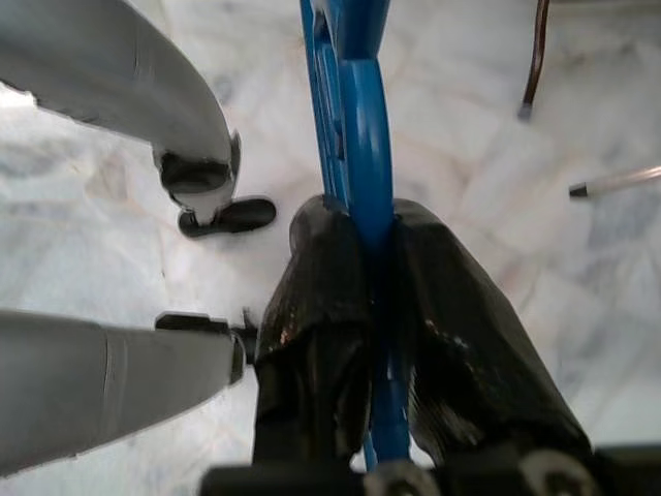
Question: Compared with the blue bar @ column 355, row 93, is point column 562, row 239 closer to the camera? Not visible? Then just say "missing".
Answer: No.

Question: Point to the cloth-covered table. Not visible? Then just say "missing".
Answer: missing

